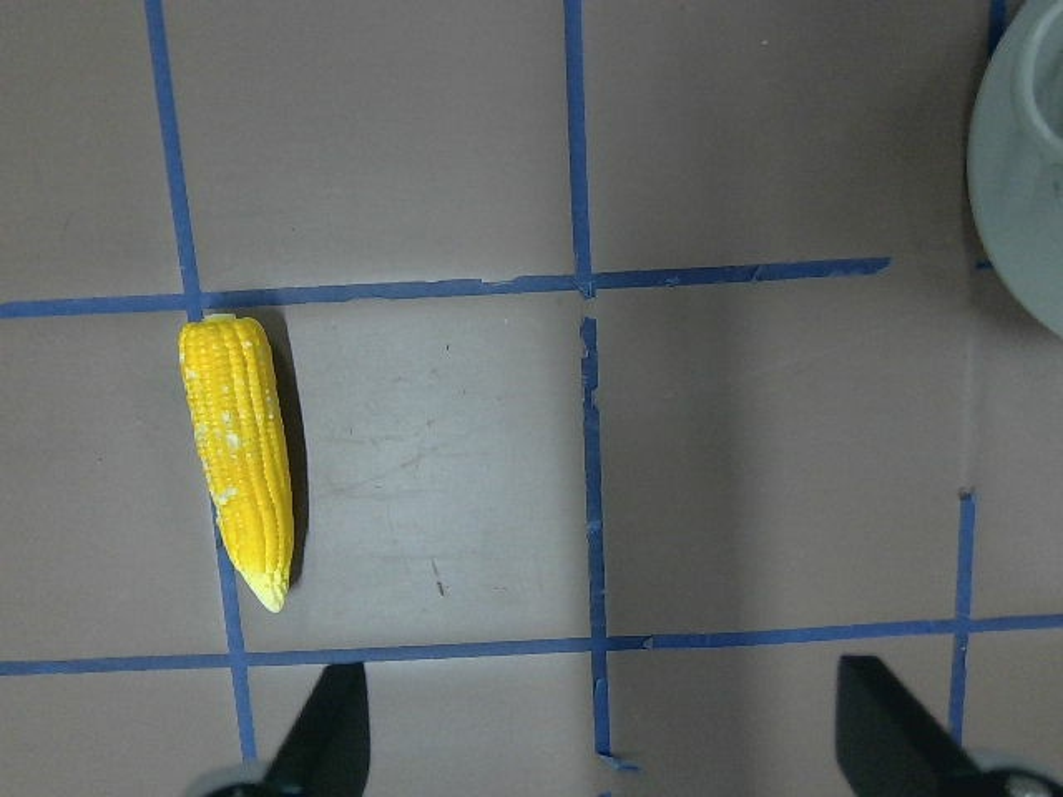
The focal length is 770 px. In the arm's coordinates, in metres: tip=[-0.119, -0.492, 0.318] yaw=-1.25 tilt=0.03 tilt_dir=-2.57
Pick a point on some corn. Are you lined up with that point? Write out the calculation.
Corn: at (226, 364)
Spot straight below the gripper: (556, 421)
Error right in the picture: about -0.185 m
Error up in the picture: about 0.046 m
Picture right, in the arm's axes = (cos(yaw), sin(yaw)) = (cos(-1.25), sin(-1.25)) = (0.315, -0.949)
Picture up, in the arm's axes = (-sin(yaw), cos(yaw)) = (0.949, 0.315)
Move = error right * picture right + error up * picture up = -0.185 * (0.315, -0.949) + 0.046 * (0.949, 0.315) = (-0.015, 0.190) m
New position = tip + move = (-0.119, -0.492) + (-0.015, 0.190) = (-0.134, -0.302) m
Length of the move = sqrt((-0.015)^2 + 0.190^2) = 0.191 m
Lined up (within 0.02 m)? 0.191 >= 0.02, so no
